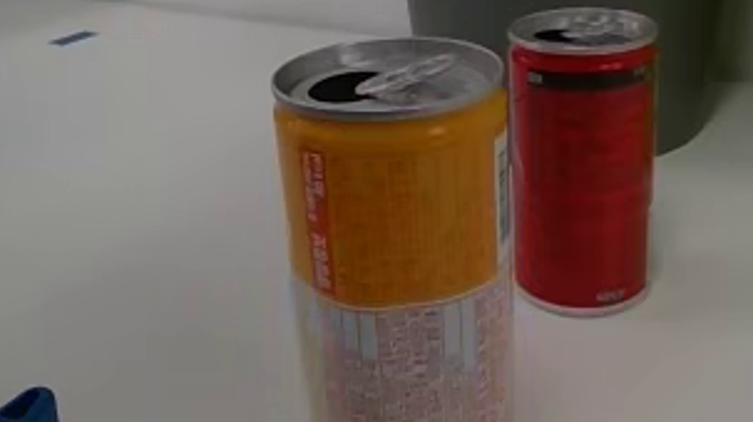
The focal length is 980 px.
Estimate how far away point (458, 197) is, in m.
0.207
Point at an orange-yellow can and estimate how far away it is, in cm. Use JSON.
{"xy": [393, 184], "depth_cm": 20.2}
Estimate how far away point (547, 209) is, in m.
0.353
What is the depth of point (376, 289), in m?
0.210
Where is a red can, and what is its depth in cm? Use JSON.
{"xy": [585, 103], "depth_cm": 33.2}
